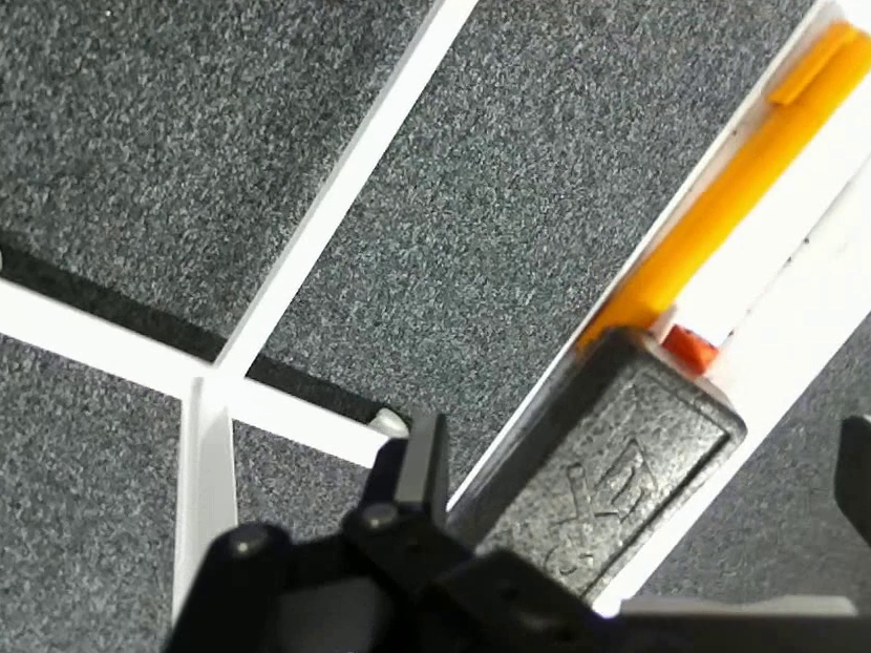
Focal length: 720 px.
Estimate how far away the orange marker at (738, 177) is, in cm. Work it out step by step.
Actual size ~ 12.2 cm
Opposite edges: (612, 326), (864, 31)
Apparent size = sqrt((864 - 612)**2 + (326 - 31)**2) = 388 px
Distance = focal length * actual size / apparent size = 720 * 12.2 / 388 = 22.6 cm
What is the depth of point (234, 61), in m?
0.864
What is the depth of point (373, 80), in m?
0.929
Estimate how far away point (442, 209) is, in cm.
104.2
